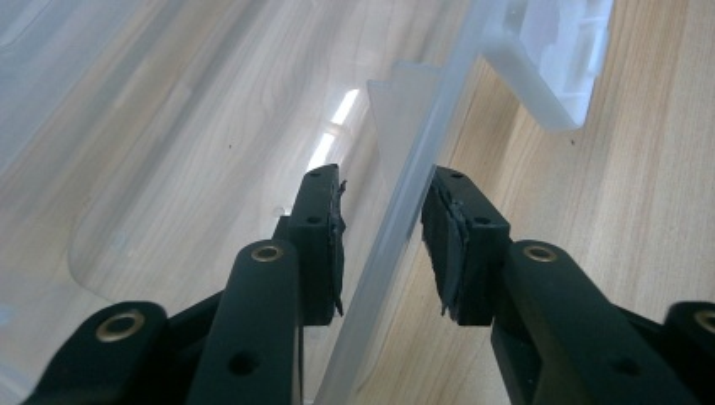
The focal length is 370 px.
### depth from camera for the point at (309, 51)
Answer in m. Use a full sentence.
The camera sees the point at (309, 51) at a depth of 0.222m.

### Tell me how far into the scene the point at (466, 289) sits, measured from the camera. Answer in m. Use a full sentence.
The point at (466, 289) has a depth from the camera of 0.081m.

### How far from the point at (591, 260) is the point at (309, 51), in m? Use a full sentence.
As the crow flies, the point at (309, 51) to the point at (591, 260) is 0.186m.

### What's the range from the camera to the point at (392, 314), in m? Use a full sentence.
The camera sees the point at (392, 314) at a depth of 0.157m.

